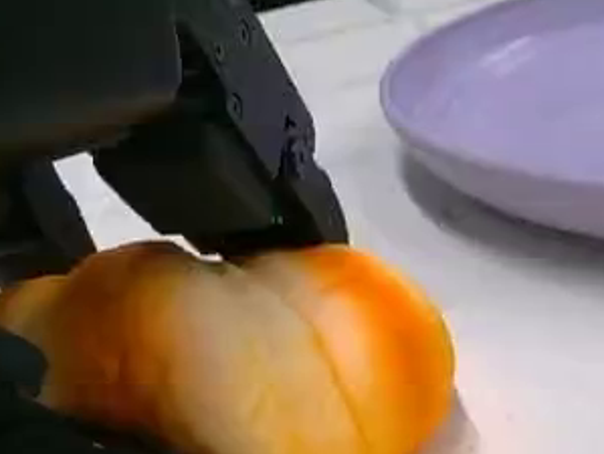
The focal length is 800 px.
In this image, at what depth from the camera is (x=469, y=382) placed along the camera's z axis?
0.173 m

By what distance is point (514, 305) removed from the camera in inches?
7.70

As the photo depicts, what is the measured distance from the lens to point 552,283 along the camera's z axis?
0.202 meters

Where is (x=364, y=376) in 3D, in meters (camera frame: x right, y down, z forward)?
(0.010, 0.026, 0.136)

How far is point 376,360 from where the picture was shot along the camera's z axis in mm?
139

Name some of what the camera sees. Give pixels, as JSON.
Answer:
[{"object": "bread roll", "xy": [235, 368]}]

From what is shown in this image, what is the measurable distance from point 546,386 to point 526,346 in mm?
14

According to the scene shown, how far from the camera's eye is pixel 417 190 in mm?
265

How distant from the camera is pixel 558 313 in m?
0.189

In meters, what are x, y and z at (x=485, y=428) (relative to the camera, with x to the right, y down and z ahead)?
(0.036, 0.040, 0.159)

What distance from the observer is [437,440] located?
15.9 centimetres

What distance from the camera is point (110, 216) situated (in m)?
0.298

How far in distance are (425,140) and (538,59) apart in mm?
118
